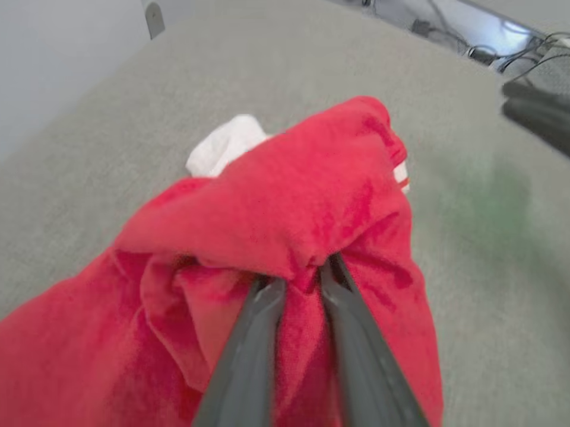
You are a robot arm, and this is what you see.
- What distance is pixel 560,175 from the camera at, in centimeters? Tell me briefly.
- The camera is separated from pixel 560,175 by 30.5 cm.
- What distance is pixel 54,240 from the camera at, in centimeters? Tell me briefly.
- The camera is separated from pixel 54,240 by 20.8 cm.
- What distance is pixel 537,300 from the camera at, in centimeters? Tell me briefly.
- The camera is separated from pixel 537,300 by 22.8 cm.
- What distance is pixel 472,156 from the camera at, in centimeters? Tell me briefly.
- The camera is separated from pixel 472,156 by 29.4 cm.
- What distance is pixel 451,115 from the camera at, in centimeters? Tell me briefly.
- The camera is separated from pixel 451,115 by 32.7 cm.
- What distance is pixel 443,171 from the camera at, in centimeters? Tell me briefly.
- The camera is separated from pixel 443,171 by 27.4 cm.
